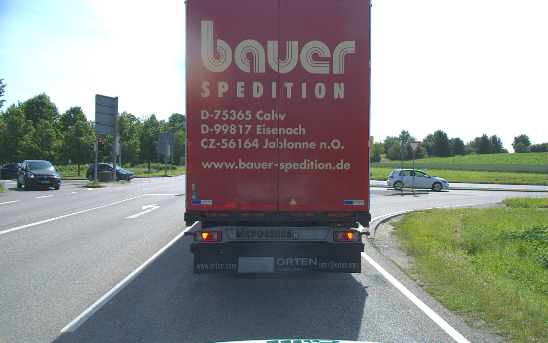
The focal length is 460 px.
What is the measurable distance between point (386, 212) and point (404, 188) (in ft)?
45.4

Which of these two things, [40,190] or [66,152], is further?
[66,152]

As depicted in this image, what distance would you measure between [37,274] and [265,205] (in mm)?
3350

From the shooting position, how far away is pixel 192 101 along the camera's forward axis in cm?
626

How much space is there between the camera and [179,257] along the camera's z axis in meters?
7.83

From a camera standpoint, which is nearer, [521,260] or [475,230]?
[521,260]

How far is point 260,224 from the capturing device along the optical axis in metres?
8.48

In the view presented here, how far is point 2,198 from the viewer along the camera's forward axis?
20.6 m

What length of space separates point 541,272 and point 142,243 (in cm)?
718

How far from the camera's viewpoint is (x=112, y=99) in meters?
35.8

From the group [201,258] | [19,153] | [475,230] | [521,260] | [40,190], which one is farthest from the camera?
[19,153]

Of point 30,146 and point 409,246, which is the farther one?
point 30,146

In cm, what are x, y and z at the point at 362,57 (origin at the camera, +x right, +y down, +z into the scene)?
(115, -143, 626)

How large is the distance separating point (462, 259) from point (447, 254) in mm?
292

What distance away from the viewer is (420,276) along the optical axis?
689cm

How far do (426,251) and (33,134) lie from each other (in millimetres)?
76172

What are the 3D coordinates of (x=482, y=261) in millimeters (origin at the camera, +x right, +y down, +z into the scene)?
(3760, 1632, 8498)

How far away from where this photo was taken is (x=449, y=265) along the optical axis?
287 inches

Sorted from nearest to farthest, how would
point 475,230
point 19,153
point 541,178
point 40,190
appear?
point 475,230, point 40,190, point 541,178, point 19,153

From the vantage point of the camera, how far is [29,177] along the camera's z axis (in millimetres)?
25859

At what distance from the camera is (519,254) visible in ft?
31.1

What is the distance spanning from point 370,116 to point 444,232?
7356 millimetres

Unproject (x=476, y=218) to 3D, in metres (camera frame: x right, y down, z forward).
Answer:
(6.39, 1.52, 14.87)
